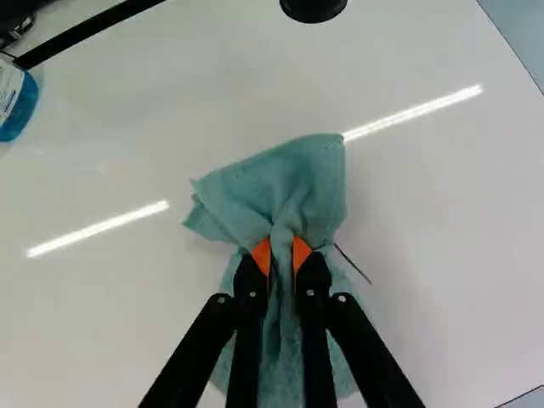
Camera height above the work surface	8.7 inches
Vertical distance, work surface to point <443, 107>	0.0 inches
